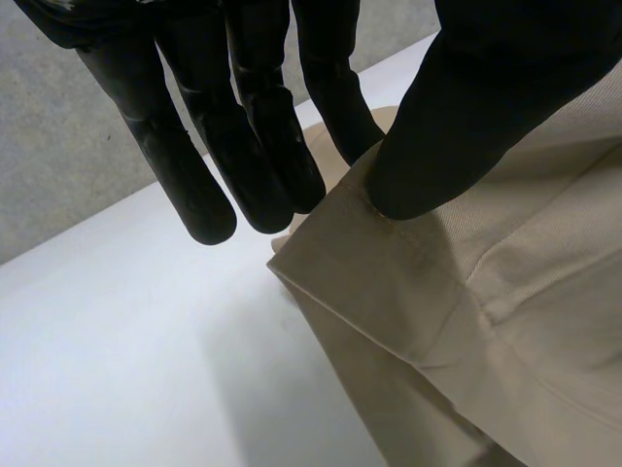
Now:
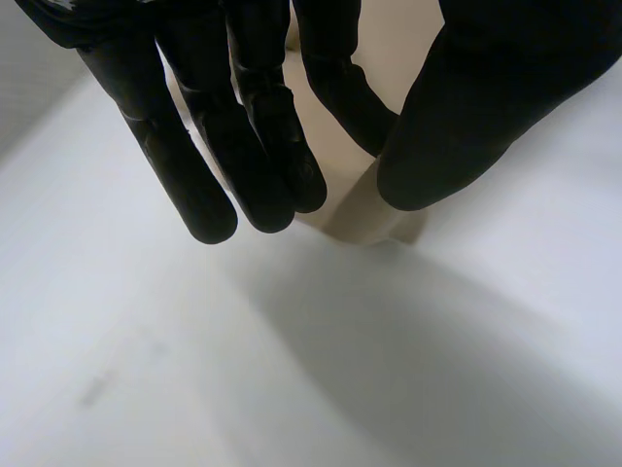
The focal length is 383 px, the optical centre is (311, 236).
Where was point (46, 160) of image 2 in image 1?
[133, 225]
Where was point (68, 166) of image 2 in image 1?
[150, 240]
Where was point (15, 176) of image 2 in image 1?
[101, 232]
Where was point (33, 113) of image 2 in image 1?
[139, 179]
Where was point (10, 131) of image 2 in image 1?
[114, 190]
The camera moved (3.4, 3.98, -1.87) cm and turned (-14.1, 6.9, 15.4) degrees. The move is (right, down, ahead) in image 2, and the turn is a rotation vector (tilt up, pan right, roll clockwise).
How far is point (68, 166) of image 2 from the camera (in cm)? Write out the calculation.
Match in image 1: (150, 240)
Lens distortion: small
Corrected for the turn = (150, 240) rotated by (14.1, -6.9, -15.4) degrees = (85, 196)
Shift in y = 196 - 166 = 30 px
Pixels from centre = 196 - 236 = -40 px
Depth = (focal length × move down - pixels from centre × move ahead) / shift = (383 × 3.98 - (-40) × (-1.87)) / 30 = (1524.34 - 74.8) / 30 = 1449.54 / 30 = 48.3 cm
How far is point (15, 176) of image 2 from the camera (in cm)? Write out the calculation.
Match in image 1: (101, 232)
Lens distortion: small
Corrected for the turn = (101, 232) rotated by (14.1, -6.9, -15.4) degrees = (27, 202)
Shift in y = 202 - 176 = 26 px
Pixels from centre = 202 - 236 = -34 px
Depth = (focal length × move down - pixels from centre × move ahead) / shift = (383 × 3.98 - (-34) × (-1.87)) / 26 = (1524.34 - 63.58) / 26 = 1460.76 / 26 = 56.2 cm
